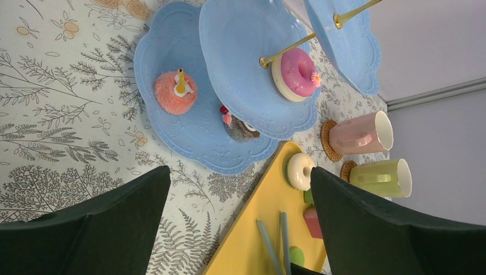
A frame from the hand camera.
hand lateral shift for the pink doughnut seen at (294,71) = Right by 62 millimeters.
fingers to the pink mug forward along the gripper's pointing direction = 233 millimeters.
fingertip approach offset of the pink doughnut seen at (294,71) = 170 millimeters.
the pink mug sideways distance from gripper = Right by 232 millimeters.
